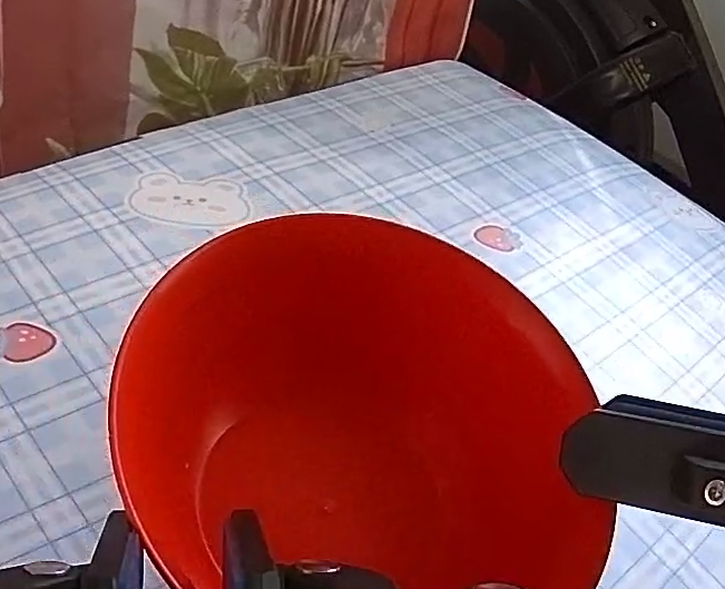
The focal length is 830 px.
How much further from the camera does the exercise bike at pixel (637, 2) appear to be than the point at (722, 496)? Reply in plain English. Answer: The difference in camera distance, the exercise bike at pixel (637, 2) minus the point at (722, 496), is 682 mm.
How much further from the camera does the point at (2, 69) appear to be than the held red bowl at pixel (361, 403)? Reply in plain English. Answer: The difference in camera distance, the point at (2, 69) minus the held red bowl at pixel (361, 403), is 357 mm.
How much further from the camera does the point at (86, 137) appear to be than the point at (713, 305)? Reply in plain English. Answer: The difference in camera distance, the point at (86, 137) minus the point at (713, 305), is 164 mm.
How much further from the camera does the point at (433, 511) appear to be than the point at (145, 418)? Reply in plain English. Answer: The difference in camera distance, the point at (433, 511) minus the point at (145, 418), is 36 mm.
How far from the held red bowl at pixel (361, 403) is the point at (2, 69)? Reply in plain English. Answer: The held red bowl at pixel (361, 403) lies at a distance from the point at (2, 69) of about 486 mm.
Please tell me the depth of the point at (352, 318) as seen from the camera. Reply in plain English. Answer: The scene depth at the point at (352, 318) is 205 mm.
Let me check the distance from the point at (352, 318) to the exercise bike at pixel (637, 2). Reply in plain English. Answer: The distance from the point at (352, 318) to the exercise bike at pixel (637, 2) is 773 mm.
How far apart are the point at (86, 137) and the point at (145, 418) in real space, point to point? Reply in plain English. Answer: The distance of the point at (86, 137) from the point at (145, 418) is about 552 mm.
